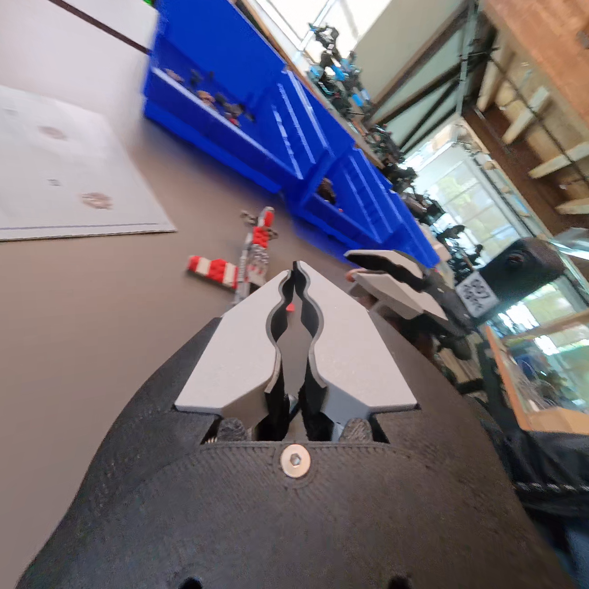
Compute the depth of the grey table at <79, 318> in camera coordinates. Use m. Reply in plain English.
From the lens, the grey table at <79, 318> is about 0.138 metres away.
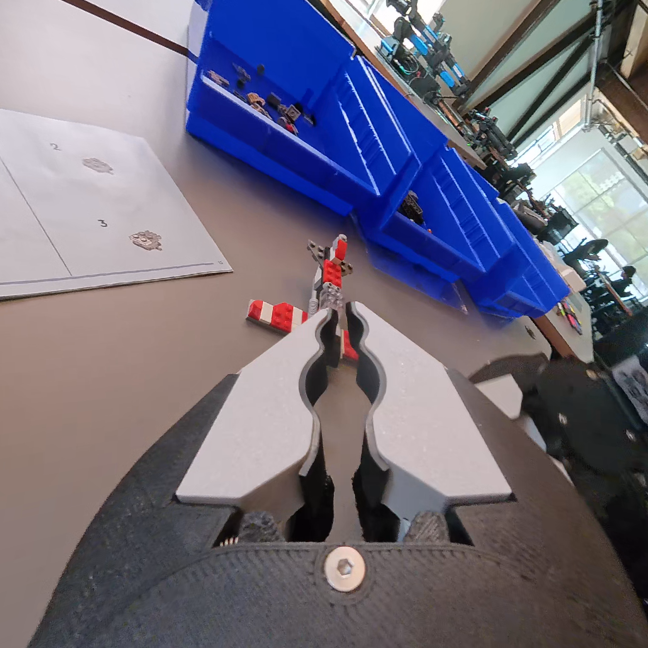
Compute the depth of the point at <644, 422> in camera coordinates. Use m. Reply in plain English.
From the lens, the point at <644, 422> is about 0.184 metres away.
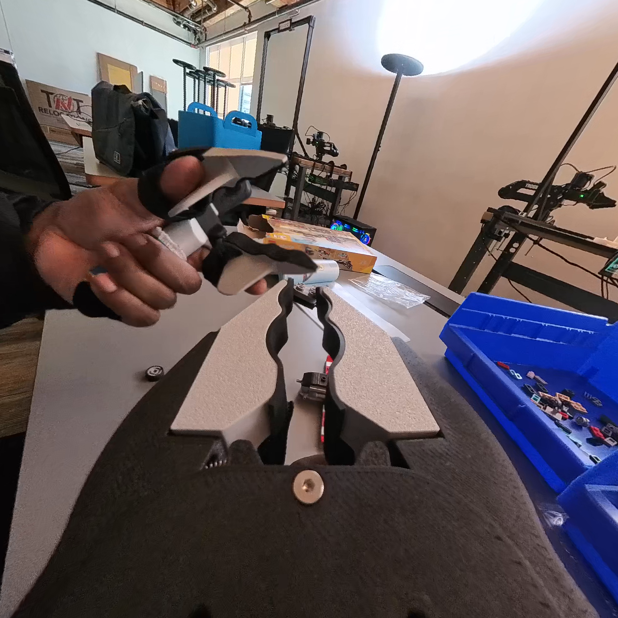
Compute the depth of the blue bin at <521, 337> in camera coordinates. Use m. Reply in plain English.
From the lens, the blue bin at <521, 337> is about 0.388 metres away.
